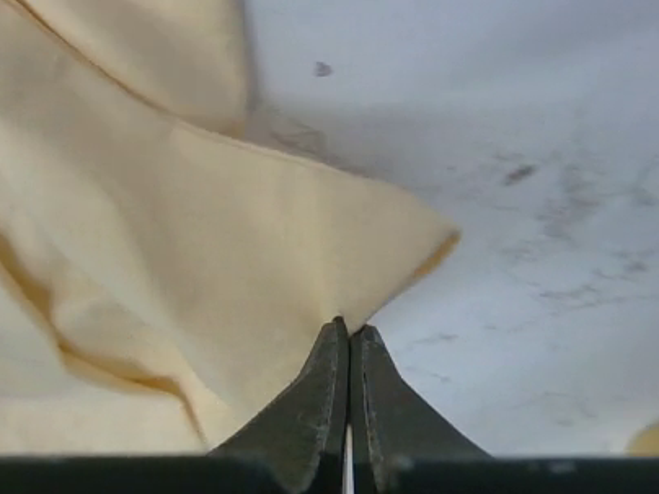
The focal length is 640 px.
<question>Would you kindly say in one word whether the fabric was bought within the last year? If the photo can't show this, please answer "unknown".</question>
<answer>Unknown</answer>
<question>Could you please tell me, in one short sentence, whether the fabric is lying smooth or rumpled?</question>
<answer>The fabric is rumpled, with several folds in it.</answer>
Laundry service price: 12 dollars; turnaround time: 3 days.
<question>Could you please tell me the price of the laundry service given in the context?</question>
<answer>12 dollars</answer>
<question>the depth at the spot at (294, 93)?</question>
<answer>209 millimeters</answer>
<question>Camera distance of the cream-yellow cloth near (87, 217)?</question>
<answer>213 millimeters</answer>
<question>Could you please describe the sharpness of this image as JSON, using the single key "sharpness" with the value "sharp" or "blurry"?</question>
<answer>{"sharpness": "blurry"}</answer>
